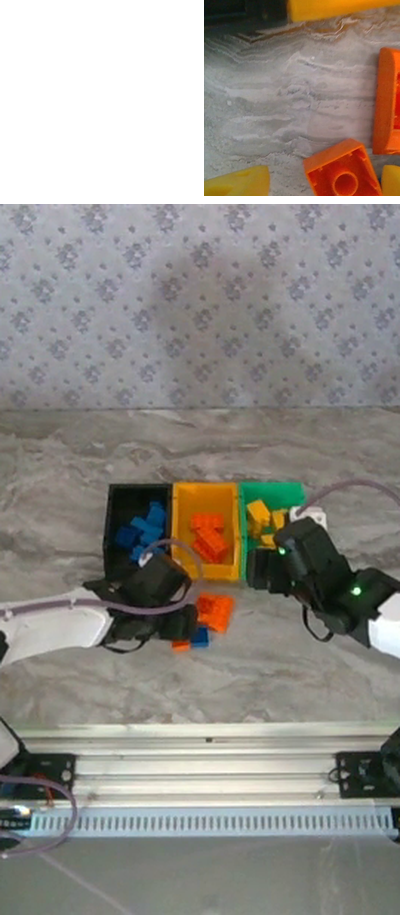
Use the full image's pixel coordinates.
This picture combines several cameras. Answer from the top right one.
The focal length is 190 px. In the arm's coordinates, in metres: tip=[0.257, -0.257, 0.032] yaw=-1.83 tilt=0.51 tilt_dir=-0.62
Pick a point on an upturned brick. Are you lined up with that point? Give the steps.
Upturned brick: at (346, 183)
Where the gripper would land: (325, 175)
Offset right in the picture ≈ 0.010 m
Offset up in the picture ≈ -0.004 m
Picture right, in the arm's axes = (cos(yaw), sin(yaw)) = (cos(-1.83), sin(-1.83)) = (-0.256, -0.967)
Picture up, in the arm's axes = (-sin(yaw), cos(yaw)) = (0.967, -0.256)
Move = offset right × picture right + offset up × picture up = 0.010 × (-0.256, -0.967) + (-0.004) × (0.967, -0.256) = (-0.006, -0.009) m
New position = tip + move = (0.257, -0.257) + (-0.006, -0.009) = (0.251, -0.266) m
Length of the move = √((-0.006)² + (-0.009)²) = 0.011 m
Lined up (within 0.02 m)? 0.011 < 0.02, so yes
